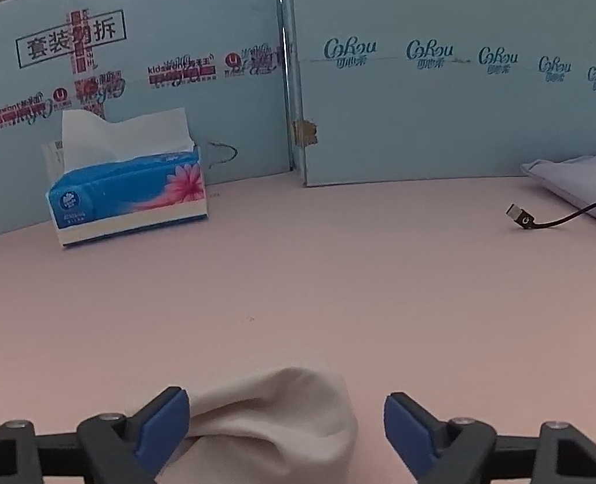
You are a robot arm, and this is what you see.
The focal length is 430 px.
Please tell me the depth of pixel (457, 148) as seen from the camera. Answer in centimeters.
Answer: Looks like 47.0 cm.
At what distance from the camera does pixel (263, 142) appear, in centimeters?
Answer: I'd estimate 50.4 cm.
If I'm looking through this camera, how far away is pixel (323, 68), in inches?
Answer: Around 16.4 in.
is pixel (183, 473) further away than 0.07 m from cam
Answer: Yep.
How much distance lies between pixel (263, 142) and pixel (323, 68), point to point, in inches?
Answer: Estimated: 4.9 in.
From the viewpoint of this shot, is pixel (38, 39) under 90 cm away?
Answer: Yep.
